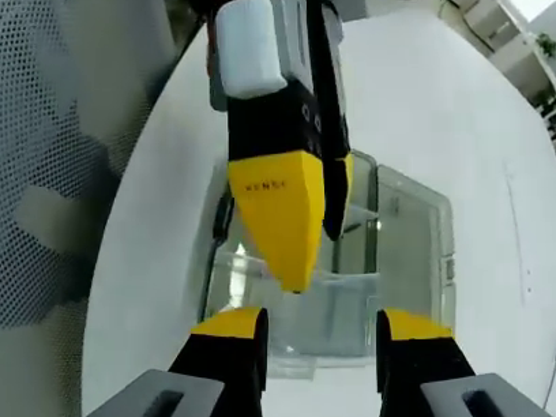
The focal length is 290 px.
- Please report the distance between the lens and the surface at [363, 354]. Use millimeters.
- 177 millimeters
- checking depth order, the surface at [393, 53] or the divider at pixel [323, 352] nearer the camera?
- the divider at pixel [323, 352]
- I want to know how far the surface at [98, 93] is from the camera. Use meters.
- 0.188 meters
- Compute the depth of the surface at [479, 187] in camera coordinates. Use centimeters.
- 36.8 centimeters
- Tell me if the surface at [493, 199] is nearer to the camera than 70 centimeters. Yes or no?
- yes
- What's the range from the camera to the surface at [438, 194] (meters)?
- 0.272 meters
